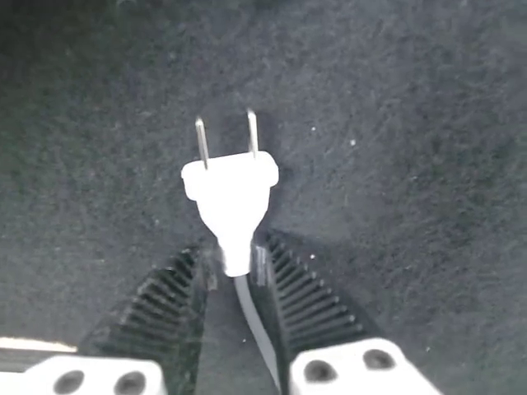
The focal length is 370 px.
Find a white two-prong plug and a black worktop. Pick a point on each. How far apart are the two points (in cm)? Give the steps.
White two-prong plug: pixel (230, 193), depth ≈ 10.5 cm
Black worktop: pixel (412, 124), depth ≈ 10.4 cm
Difference in the image plane ≈ 5.4 cm
Depth difference = 10.5 - 10.4 = 0.1 cm
Distance = √(difference in the image plane² + depth difference²) = √(5.4² + 0.1²) = 5.4 cm
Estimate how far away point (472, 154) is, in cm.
10.8
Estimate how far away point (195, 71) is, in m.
0.098
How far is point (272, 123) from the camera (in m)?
0.104
